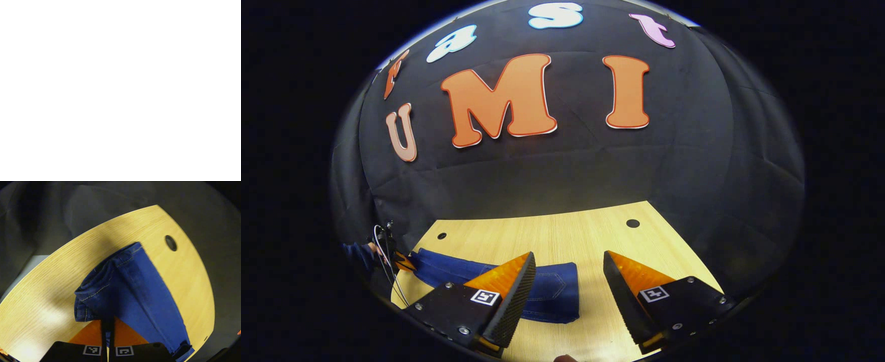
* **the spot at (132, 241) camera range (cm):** 20.8
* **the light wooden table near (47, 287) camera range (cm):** 12.1
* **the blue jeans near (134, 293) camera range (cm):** 18.2
